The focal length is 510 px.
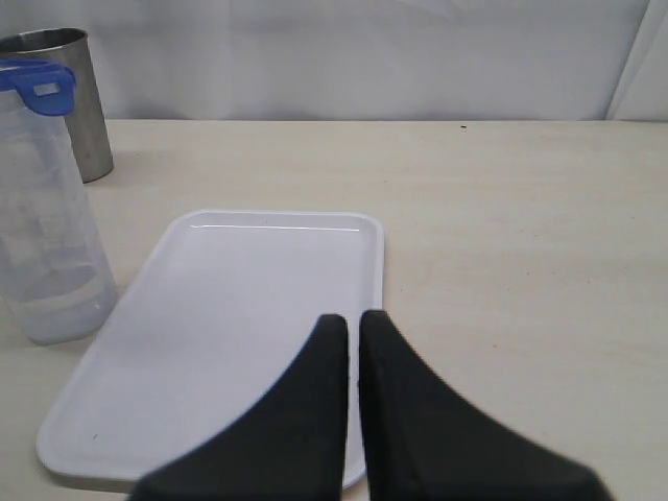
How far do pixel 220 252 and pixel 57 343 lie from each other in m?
0.142

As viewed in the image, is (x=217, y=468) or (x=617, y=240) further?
(x=617, y=240)

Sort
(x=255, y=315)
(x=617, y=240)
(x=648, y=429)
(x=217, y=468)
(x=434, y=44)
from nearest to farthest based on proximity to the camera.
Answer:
(x=217, y=468)
(x=648, y=429)
(x=255, y=315)
(x=617, y=240)
(x=434, y=44)

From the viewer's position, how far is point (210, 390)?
1.074 feet

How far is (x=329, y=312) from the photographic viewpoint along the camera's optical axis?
38.2 cm

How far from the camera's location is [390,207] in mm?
507

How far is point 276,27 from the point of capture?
63.5 cm

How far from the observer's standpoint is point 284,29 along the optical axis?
63.6cm

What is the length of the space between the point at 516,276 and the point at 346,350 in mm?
345

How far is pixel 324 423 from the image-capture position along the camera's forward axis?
70 millimetres

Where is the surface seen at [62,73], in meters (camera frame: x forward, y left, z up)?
(0.294, 0.153, 0.089)

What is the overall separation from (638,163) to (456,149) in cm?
19.3

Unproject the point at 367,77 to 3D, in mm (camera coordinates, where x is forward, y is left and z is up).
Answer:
(663, -45, 197)

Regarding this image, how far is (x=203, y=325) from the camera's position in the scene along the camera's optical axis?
1.235 feet

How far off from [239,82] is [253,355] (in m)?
0.442

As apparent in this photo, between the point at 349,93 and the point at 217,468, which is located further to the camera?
the point at 349,93

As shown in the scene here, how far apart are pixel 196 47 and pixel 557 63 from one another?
44.9 centimetres

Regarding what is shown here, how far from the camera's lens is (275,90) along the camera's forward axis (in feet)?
2.251

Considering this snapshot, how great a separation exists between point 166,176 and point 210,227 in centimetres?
13.1

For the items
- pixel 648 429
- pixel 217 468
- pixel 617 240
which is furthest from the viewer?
pixel 617 240

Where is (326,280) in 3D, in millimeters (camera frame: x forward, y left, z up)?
(415, 5, -40)

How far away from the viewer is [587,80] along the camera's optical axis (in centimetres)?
63.9

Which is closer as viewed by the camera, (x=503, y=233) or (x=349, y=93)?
(x=503, y=233)
